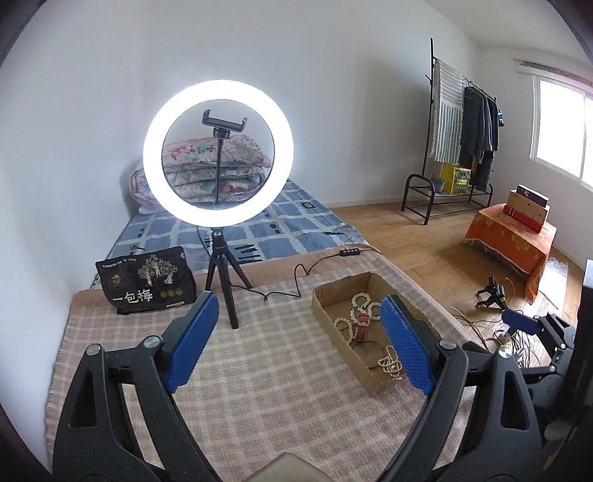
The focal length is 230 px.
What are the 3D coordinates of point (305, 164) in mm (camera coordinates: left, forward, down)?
(-66, 1719, -543)

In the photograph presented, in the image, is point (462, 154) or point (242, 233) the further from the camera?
point (462, 154)

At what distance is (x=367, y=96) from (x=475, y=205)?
2.07 meters

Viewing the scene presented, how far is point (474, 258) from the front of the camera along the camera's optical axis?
1.26m

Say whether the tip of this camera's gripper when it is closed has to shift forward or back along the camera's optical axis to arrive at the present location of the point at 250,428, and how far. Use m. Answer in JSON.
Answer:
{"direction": "forward", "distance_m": 0.120}

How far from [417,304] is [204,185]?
3.414 feet

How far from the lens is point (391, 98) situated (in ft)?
5.46

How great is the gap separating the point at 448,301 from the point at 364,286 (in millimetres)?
738

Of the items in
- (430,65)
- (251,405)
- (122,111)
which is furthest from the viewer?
(430,65)

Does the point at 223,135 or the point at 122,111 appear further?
the point at 122,111

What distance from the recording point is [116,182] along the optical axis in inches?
31.40

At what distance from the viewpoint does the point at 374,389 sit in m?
0.29

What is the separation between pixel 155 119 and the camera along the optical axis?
26.6 centimetres

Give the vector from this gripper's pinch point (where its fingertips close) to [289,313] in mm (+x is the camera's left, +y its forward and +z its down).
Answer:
(17, 356, 141)

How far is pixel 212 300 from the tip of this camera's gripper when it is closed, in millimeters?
48

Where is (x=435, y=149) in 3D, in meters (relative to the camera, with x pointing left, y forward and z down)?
(-1.171, 1.586, -0.715)

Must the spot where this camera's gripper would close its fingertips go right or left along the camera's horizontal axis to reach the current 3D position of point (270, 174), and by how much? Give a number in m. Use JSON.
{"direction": "left", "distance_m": 0.048}

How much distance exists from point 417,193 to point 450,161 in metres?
0.54

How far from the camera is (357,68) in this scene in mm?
1458

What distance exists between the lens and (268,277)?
1.970 ft

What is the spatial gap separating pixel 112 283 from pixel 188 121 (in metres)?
1.27

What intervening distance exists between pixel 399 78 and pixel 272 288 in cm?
212.7

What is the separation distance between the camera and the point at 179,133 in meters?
1.28

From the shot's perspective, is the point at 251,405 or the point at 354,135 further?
the point at 354,135

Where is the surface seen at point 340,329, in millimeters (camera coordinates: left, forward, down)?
(-90, 439, 197)

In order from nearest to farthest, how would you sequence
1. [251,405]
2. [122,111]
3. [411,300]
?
[251,405], [411,300], [122,111]

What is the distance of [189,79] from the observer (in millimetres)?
1142
